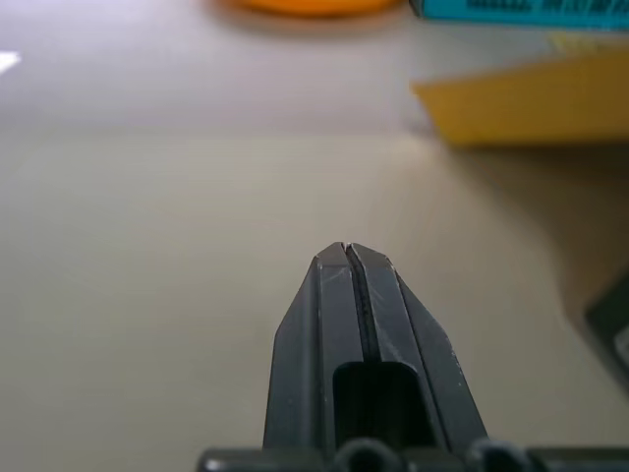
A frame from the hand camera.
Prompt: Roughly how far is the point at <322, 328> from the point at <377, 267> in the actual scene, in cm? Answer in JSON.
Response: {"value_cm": 2.0}

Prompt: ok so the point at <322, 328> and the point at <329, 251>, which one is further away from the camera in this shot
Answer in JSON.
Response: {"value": "point at <329, 251>"}

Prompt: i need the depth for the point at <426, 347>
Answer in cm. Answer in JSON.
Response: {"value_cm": 6.4}

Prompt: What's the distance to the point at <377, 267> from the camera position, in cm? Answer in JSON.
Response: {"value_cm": 7.7}

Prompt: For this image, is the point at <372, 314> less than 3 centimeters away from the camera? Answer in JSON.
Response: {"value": false}

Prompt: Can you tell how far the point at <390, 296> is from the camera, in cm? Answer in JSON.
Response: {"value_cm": 7.1}

